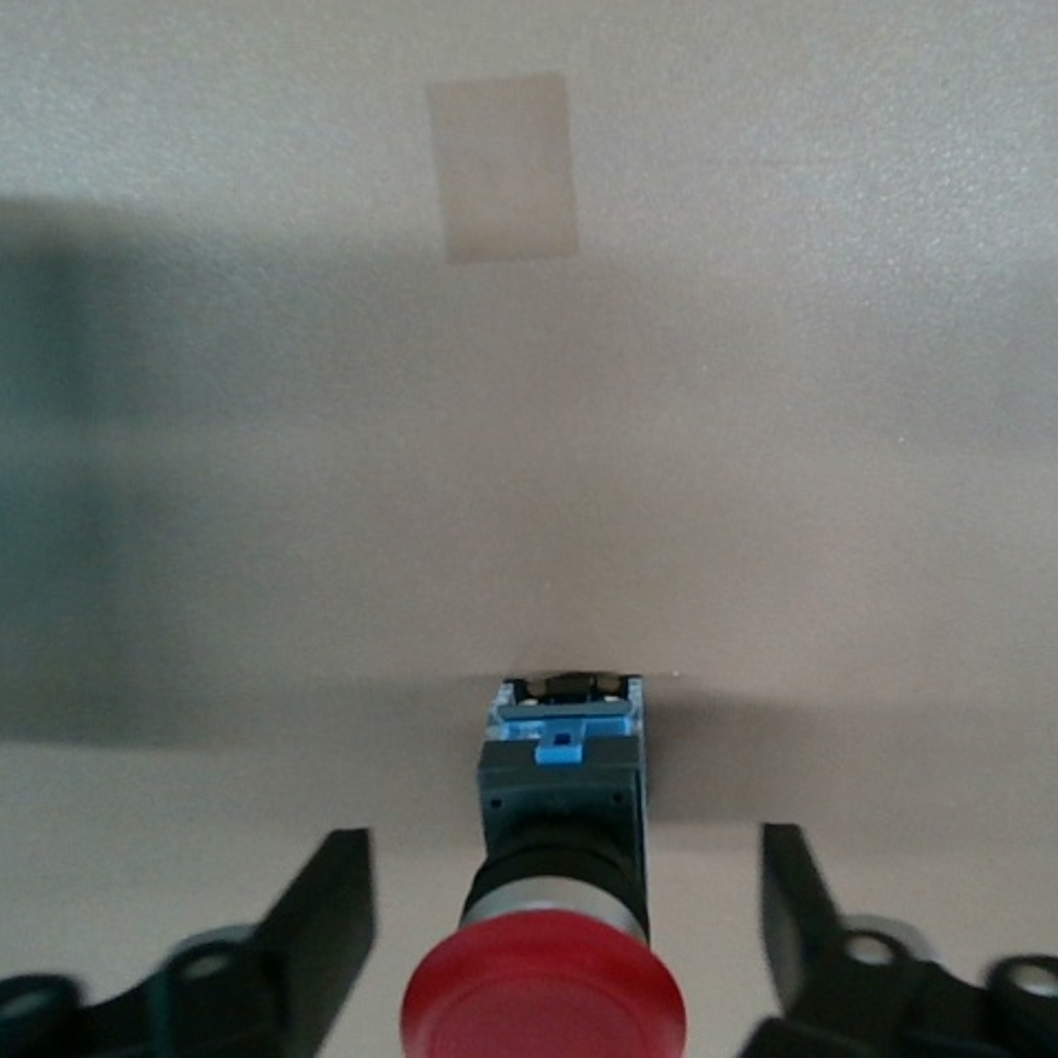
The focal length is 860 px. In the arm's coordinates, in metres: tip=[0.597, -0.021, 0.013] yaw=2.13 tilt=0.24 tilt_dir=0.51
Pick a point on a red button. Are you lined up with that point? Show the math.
Red button: at (545, 1003)
Where the gripper would land: (576, 786)
Offset right in the picture ≈ 0.002 m
Offset up in the picture ≈ 0.021 m (as if seen from straight overhead; perspective puts the point's pixel below the landing spot)
Picture right, in the arm's axes = (cos(yaw), sin(yaw)) = (cos(2.13), sin(2.13)) = (-0.531, 0.848)
Picture up, in the arm's axes = (-sin(yaw), cos(yaw)) = (-0.848, -0.531)
Move = offset right × picture right + offset up × picture up = 0.002 × (-0.531, 0.848) + 0.021 × (-0.848, -0.531) = (-0.019, -0.009) m
Target = tip + move = (0.597, -0.021) + (-0.019, -0.009) = (0.578, -0.030) m
Distance to move = √((-0.019)² + (-0.009)²) = 0.021 m
Lined up (within 0.02 m)? 0.021 ≥ 0.02, so no
